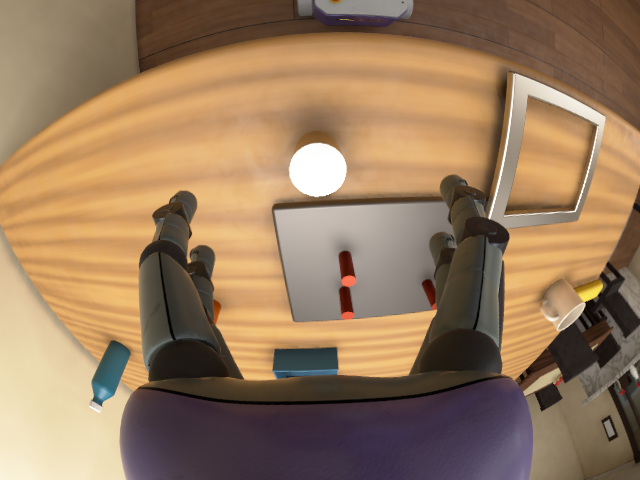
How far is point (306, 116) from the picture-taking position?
22.7 centimetres

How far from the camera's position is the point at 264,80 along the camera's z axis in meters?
0.20

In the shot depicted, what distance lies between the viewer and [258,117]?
0.23m

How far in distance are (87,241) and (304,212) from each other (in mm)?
382

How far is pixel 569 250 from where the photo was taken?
13.27 inches

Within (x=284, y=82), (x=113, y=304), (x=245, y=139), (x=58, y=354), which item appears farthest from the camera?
(x=58, y=354)

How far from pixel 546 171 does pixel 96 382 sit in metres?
0.97

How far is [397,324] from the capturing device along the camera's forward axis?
1.358ft

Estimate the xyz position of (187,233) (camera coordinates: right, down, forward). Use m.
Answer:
(-0.057, -0.003, 0.099)

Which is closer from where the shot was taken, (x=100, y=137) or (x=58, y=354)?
(x=100, y=137)

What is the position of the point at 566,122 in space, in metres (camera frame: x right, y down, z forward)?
(0.349, -0.166, 0.205)

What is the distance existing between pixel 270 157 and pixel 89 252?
37.7cm

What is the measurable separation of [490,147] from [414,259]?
17.4 centimetres

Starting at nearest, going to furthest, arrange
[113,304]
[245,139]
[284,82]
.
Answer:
[284,82] < [245,139] < [113,304]

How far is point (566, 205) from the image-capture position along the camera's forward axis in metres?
0.28

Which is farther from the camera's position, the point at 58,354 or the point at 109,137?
the point at 58,354

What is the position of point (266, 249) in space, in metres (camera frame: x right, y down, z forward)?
(-0.068, 0.012, 0.316)

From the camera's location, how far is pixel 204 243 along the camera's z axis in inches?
12.14

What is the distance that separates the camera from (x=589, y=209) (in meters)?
0.28

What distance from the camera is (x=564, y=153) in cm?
23.2

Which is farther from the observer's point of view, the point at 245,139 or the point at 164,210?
the point at 245,139

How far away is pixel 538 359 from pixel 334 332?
236.5 cm

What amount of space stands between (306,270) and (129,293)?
13.58 inches
